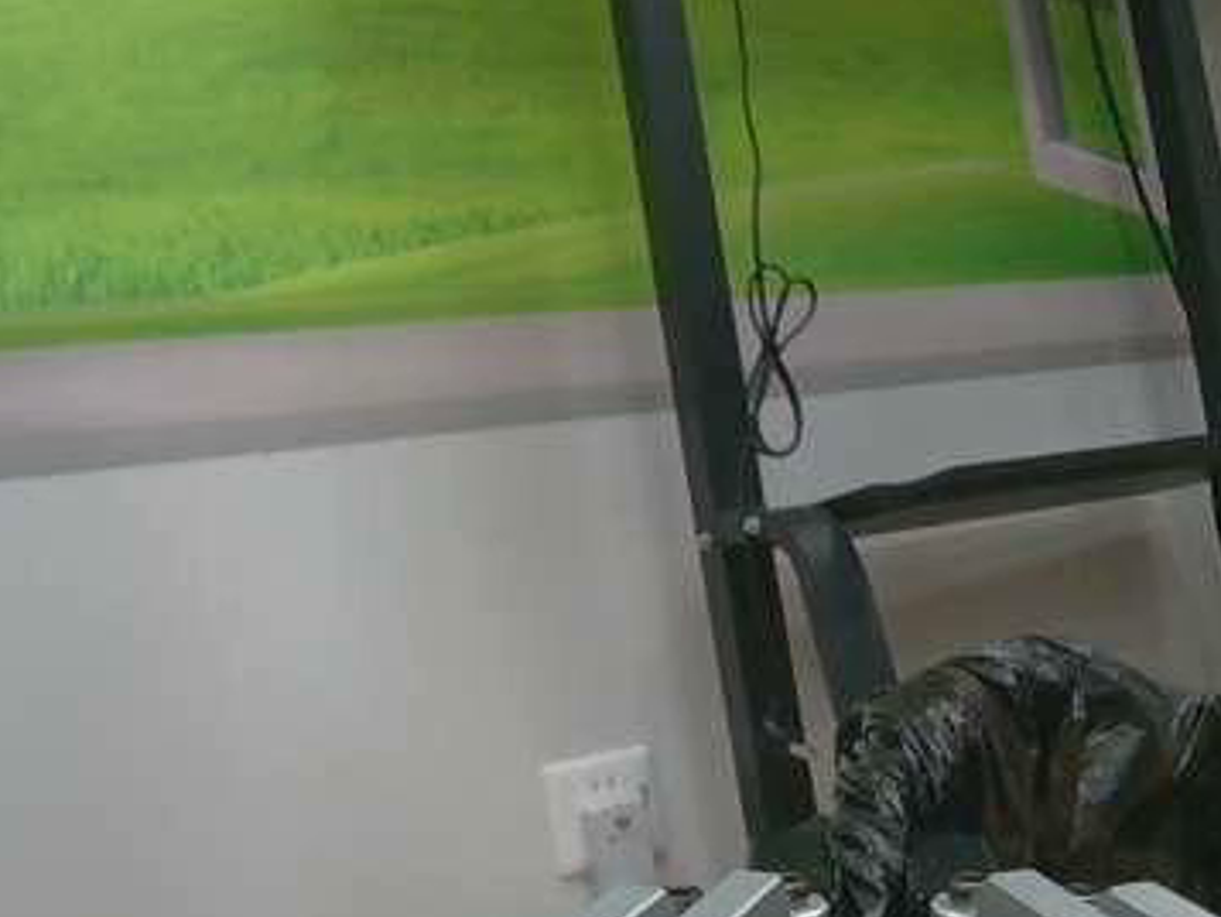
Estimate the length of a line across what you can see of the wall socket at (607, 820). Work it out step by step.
Actual span ≈ 7.8 cm
Opposite edges: (550, 830), (655, 812)
Span in pixels = √((655 − 550)² + (830 − 812)²) = 107 px
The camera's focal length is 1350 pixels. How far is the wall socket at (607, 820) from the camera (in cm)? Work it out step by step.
Depth = focal length × actual span / span in pixels = 1350 × 7.8 / 107 = 98.4 cm
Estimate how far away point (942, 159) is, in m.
1.217
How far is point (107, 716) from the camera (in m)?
0.874
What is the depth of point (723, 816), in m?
1.057
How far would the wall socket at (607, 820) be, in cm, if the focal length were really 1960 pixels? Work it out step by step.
Depth = focal length × actual span / span in pixels = 1960 × 7.8 / 107 = 142.9 cm
